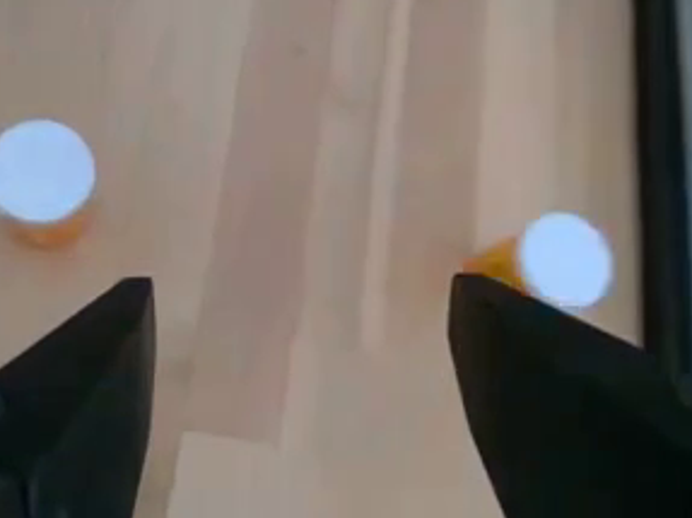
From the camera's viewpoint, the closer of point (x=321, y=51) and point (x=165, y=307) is point (x=165, y=307).
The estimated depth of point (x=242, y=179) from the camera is 406 mm.
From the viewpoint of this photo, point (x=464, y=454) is 412 mm away.
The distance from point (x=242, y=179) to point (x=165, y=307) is 79 mm.
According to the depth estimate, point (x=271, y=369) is 389 mm from the camera.
